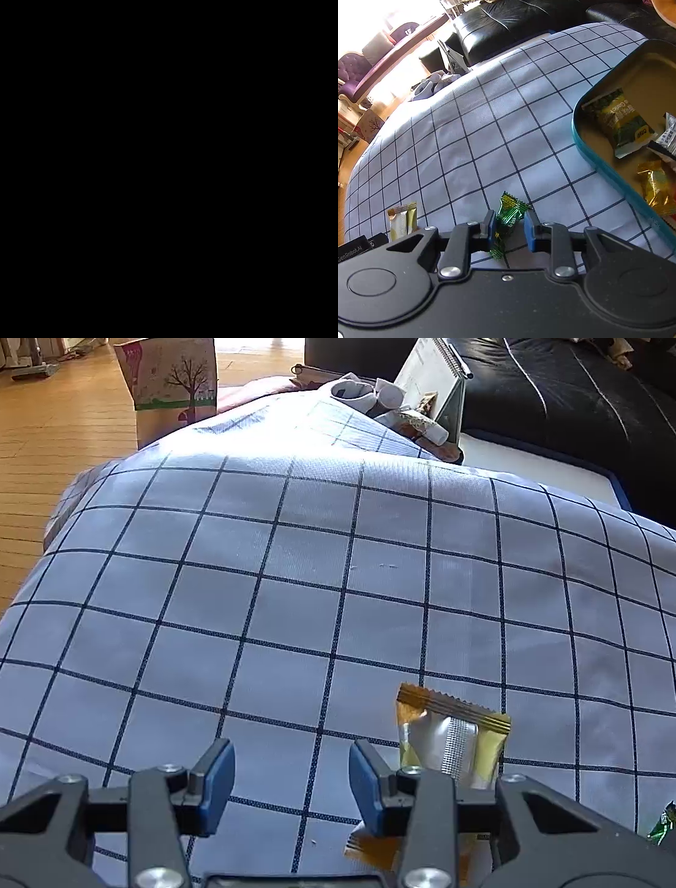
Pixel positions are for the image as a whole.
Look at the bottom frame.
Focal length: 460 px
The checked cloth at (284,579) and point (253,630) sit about 3.2 centimetres from each other.
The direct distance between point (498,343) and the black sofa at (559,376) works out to 26.7 centimetres.
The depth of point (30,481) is 116.7 centimetres.
